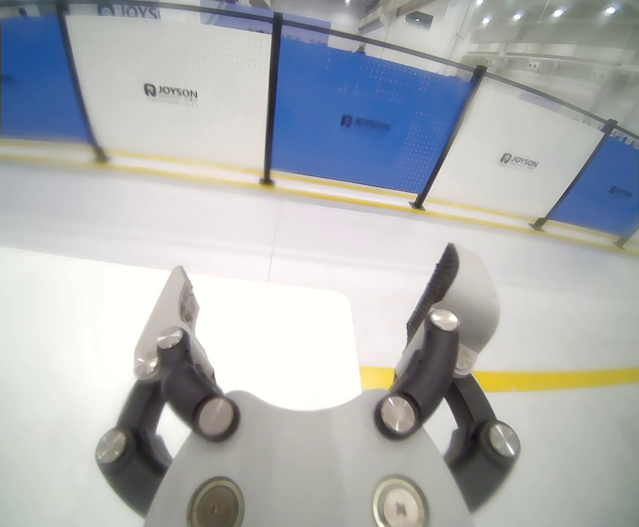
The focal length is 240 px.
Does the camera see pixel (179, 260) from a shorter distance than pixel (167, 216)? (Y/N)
Y
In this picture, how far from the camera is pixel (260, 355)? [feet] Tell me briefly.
1.2 feet.
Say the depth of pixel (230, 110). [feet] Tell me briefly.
Roughly 5.9 feet.
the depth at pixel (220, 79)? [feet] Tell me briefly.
About 5.4 feet from the camera.
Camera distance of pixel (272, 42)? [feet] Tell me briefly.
Looks like 5.0 feet.
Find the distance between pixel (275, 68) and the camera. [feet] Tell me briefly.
Around 5.3 feet.
